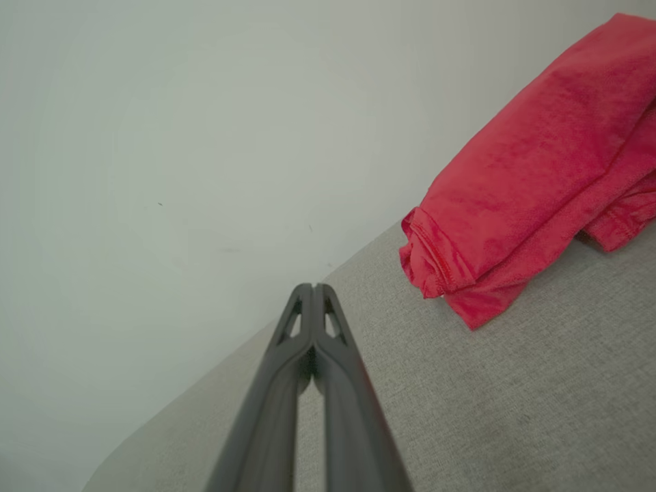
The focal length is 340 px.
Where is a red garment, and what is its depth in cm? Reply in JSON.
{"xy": [618, 142], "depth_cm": 18.1}
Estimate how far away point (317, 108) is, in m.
0.595
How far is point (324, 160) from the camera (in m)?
0.632
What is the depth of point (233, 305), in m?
0.767
